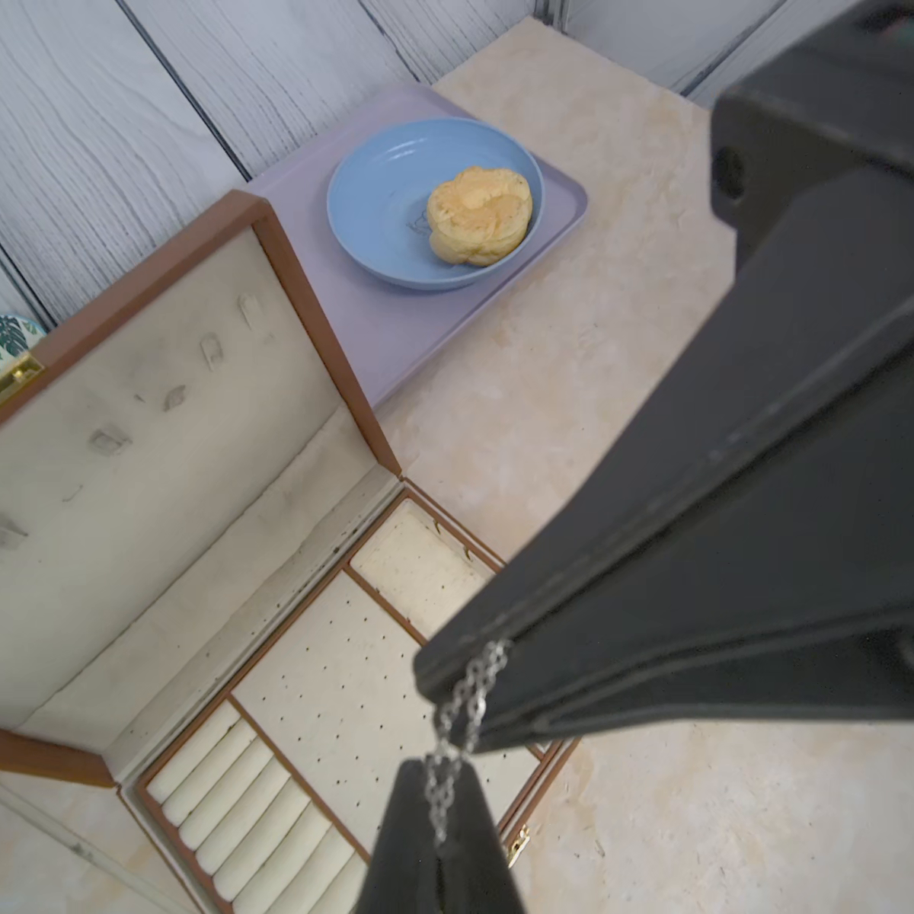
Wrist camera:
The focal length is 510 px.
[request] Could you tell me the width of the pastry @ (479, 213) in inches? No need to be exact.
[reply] 3 inches.
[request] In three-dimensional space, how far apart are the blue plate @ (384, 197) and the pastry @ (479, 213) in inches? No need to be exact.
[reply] 5 inches.
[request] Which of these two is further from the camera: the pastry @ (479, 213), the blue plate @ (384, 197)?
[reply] The blue plate.
